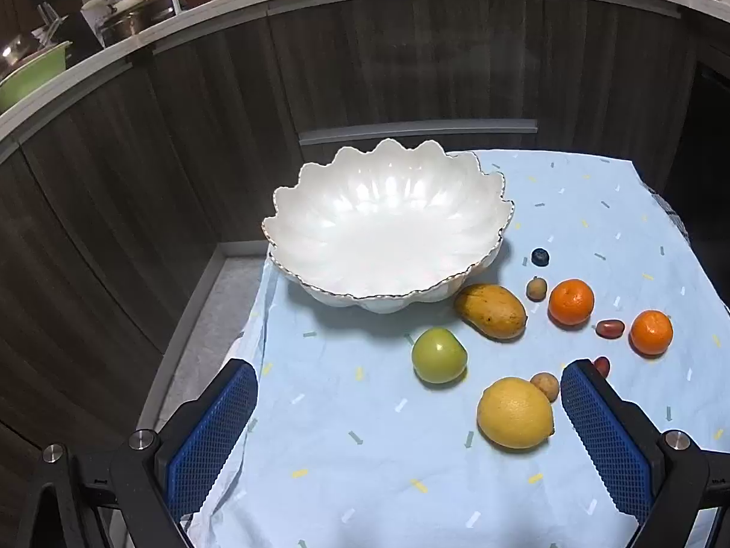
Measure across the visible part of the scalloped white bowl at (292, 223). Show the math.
Actual span ≈ 27.1 cm
Edge pixels: (270, 254), (505, 195)
Span in the image = √((505 − 270)² + (254 − 195)²) = 242 px
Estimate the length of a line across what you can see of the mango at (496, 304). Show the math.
Actual span ≈ 4.9 cm
Edge pixels: (477, 331), (508, 290)
Span in the image = √((508 − 477)² + (331 − 290)²) = 51 px
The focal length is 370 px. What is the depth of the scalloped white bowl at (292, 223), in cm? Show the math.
Distance from the camera = focal length × actual span / span in the image = 370 × 27.1 / 242 = 41.4 cm
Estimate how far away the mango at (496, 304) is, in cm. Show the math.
Distance from the camera = focal length × actual span / span in the image = 370 × 4.9 / 51 = 35.5 cm
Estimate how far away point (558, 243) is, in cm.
43.6
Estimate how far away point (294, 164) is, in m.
0.92
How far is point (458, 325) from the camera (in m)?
0.37
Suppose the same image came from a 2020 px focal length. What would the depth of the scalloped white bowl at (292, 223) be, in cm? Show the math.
Distance from the camera = focal length × actual span / span in the image = 2020 × 27.1 / 242 = 226.2 cm
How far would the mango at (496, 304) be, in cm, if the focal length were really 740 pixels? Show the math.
Distance from the camera = focal length × actual span / span in the image = 740 × 4.9 / 51 = 71.1 cm
